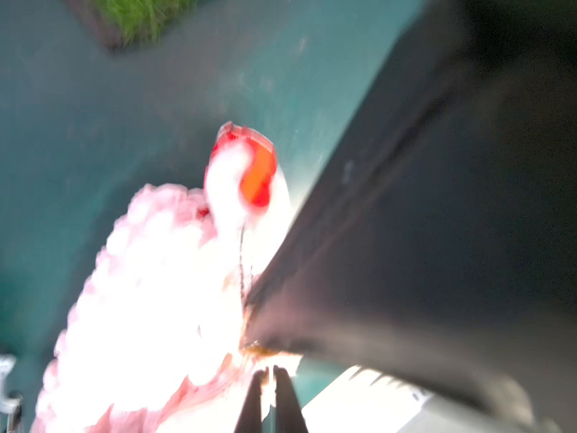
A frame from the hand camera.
Camera-to-surface at (334,67) range, in cm?
=> ~22.3 cm
Is the surface at (276,395) more remote from the camera than the surface at (157,147)? Write 1 for yes and 0 for no.
=> 0
What's the depth to the surface at (279,164), in cm?
=> ~22.7 cm
Let me check the distance from the surface at (334,67) to the surface at (61,175). (in cm)
=> ~24.3 cm
How far is the surface at (255,21) from me, looking through this camera, in cm?
=> ~19.9 cm
Between the surface at (255,21) and the surface at (157,147), how far is it, in cm?
=> ~12.4 cm
